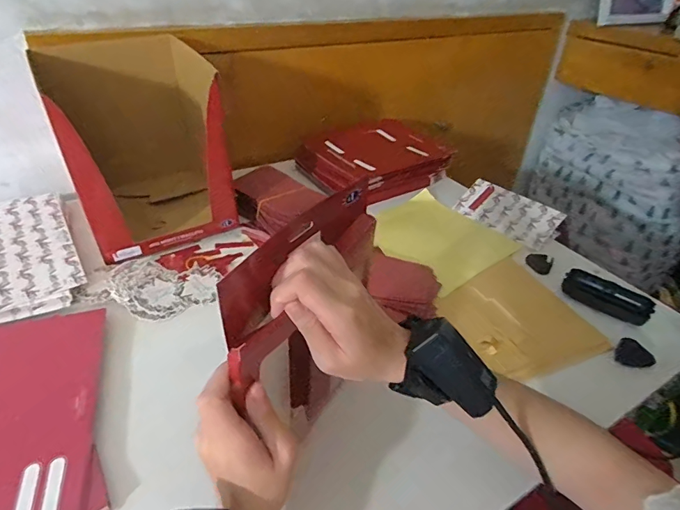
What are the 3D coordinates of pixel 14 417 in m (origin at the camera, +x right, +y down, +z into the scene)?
(-0.319, 0.159, 0.426)

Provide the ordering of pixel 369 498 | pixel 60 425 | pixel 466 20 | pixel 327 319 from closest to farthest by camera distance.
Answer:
pixel 327 319
pixel 369 498
pixel 60 425
pixel 466 20

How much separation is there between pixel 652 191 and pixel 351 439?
1.270 metres

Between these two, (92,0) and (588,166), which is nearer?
(92,0)

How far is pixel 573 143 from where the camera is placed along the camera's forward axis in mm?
1384

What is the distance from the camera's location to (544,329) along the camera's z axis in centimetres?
56.7

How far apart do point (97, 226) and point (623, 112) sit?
1465 millimetres

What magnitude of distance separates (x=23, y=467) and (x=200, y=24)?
681 millimetres

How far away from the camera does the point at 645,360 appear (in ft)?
1.699

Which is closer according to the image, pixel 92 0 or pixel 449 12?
pixel 92 0

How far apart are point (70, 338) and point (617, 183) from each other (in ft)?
4.661

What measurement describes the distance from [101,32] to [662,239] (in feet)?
4.902

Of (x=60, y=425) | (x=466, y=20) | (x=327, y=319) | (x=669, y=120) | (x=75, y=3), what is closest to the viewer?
(x=327, y=319)

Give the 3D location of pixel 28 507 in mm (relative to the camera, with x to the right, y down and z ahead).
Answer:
(-257, 209, 360)

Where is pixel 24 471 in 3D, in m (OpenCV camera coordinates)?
(-0.276, 0.189, 0.380)

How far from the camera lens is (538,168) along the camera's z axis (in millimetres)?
1516

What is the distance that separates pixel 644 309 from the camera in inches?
23.03

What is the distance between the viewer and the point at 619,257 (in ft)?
4.533

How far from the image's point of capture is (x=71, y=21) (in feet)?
2.143

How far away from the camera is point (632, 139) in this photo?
127.6cm

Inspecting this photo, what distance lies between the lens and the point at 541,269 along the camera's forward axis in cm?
69.4

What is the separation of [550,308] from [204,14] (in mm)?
720

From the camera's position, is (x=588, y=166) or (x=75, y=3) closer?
(x=75, y=3)
